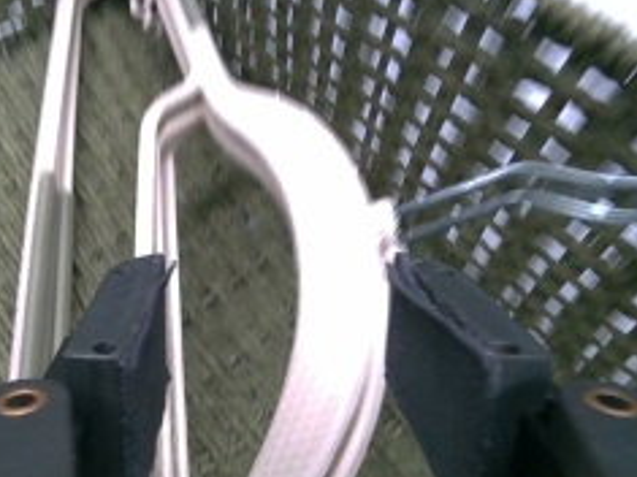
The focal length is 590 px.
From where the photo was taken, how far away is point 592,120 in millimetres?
147

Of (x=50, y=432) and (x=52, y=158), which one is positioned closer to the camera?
(x=50, y=432)

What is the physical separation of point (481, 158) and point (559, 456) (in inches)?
4.94

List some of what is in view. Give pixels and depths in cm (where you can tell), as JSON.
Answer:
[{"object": "curved white hangers", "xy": [321, 215]}, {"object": "basket wall", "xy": [456, 66], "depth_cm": 16.9}]

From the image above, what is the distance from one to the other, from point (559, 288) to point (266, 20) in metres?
0.139

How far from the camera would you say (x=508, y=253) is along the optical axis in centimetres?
19.8

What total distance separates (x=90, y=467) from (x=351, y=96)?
0.549 ft

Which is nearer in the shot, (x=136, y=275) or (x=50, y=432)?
(x=50, y=432)

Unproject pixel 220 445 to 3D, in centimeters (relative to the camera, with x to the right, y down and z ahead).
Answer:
(-3.3, 6.9, 19.1)

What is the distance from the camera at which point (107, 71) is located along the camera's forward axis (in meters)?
0.275

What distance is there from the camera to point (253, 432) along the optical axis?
194 millimetres

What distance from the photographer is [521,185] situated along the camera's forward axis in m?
0.176

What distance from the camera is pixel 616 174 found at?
151 millimetres

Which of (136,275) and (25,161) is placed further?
(25,161)

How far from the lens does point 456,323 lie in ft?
0.273

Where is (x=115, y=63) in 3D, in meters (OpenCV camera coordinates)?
(-0.099, -0.085, 0.278)

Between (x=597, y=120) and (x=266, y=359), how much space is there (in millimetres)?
122

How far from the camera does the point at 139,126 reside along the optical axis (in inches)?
10.21
